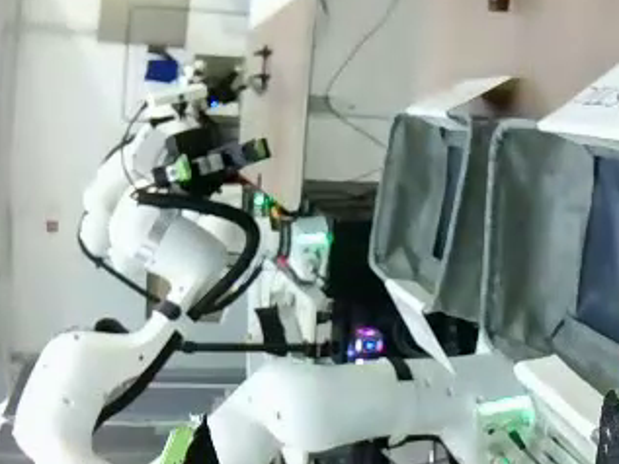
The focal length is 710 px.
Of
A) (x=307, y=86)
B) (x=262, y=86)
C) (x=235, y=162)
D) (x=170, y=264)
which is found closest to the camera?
(x=235, y=162)

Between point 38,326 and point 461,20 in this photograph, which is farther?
point 38,326

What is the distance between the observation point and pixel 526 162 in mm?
653

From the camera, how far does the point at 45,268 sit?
558.0cm

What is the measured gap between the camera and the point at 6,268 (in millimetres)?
5471

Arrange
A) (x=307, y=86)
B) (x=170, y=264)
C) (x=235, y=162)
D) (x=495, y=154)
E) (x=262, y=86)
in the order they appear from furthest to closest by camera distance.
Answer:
(x=262, y=86)
(x=307, y=86)
(x=170, y=264)
(x=235, y=162)
(x=495, y=154)

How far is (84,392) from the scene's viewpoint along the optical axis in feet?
3.11

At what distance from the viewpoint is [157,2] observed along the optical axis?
534.7 cm

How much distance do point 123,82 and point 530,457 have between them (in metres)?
5.05

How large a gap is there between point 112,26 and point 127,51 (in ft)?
0.79

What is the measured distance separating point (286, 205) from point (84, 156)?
3898 mm

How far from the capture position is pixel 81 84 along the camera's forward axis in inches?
210.66

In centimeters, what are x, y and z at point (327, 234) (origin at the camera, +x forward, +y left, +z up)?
(201.8, -4.9, -0.8)

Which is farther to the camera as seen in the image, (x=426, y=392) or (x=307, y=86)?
(x=307, y=86)

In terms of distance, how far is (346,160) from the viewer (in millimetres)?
2651

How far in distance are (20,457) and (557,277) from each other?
4.53 m

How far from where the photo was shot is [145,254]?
1044 millimetres

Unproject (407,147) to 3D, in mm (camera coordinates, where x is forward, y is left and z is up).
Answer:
(969, -133, 117)

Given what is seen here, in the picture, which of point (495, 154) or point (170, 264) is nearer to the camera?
point (495, 154)

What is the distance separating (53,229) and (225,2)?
2.26m

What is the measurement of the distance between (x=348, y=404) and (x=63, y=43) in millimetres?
5084

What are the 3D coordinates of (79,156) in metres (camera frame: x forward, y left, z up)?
(5.466, 1.838, 0.603)

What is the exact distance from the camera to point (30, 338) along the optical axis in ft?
18.60
